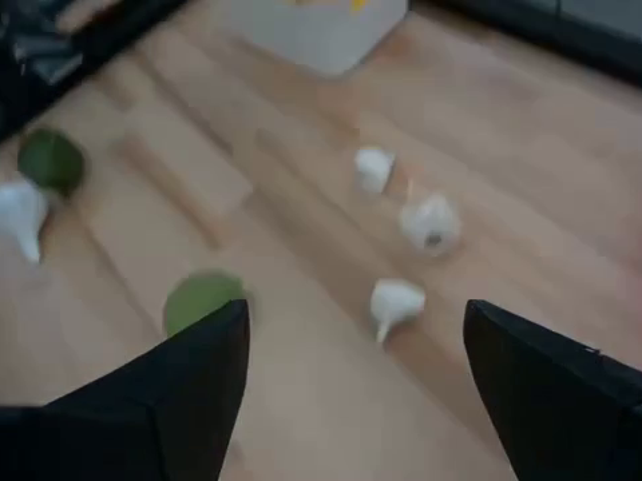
Input: Which is closer to where the photo was taken from, the spot at [479, 75] or the spot at [62, 22]? Answer in JSON.
Output: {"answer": "spot at [479, 75]"}
Input: Could you check if the spot at [541, 134] is closer to the camera than 0.2 meters? Answer in JSON.
Output: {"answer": false}
Input: Judging from the image, how far is the spot at [541, 134] from the spot at [464, 285]? Report lengths in m. Answer in JSON.
Output: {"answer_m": 0.138}
Input: need distance the spot at [313, 416] to the spot at [169, 84]
Report lengths in m. Answer in JSON.
Output: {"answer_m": 0.383}
